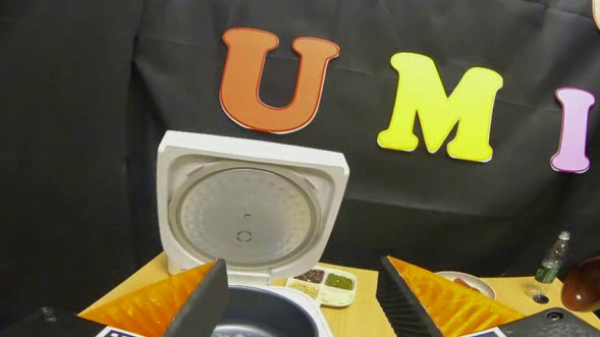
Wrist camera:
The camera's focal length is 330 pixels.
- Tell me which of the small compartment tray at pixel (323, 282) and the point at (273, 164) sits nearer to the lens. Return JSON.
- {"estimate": "point at (273, 164)"}
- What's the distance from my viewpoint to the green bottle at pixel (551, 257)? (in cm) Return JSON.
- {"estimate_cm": 59.4}
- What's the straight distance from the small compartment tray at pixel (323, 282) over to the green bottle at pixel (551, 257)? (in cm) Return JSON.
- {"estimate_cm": 56.2}
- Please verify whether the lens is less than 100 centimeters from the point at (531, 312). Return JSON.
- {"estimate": true}
